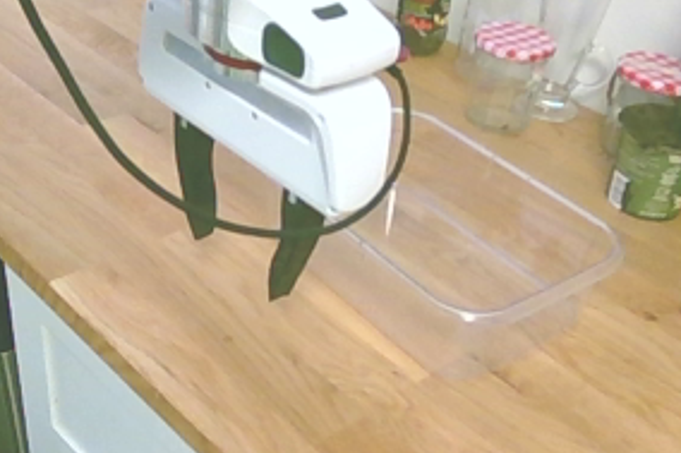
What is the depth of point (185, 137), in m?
0.63
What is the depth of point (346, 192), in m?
0.52
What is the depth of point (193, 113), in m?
0.60
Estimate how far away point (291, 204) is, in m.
0.57
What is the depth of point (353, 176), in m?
0.52
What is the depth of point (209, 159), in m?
0.64
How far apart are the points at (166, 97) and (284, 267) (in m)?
0.14
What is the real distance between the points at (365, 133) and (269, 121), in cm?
6.5
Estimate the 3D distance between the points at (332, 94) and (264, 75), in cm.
4.5
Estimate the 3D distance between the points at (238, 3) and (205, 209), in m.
0.19
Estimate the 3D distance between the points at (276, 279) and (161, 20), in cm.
18.0
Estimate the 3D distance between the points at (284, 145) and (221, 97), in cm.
5.8
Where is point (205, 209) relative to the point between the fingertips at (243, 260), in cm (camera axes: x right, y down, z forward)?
-2.8, -3.6, 0.7
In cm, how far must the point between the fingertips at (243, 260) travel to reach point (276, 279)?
5.0
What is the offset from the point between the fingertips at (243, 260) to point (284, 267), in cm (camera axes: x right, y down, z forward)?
3.0, 0.6, -5.2
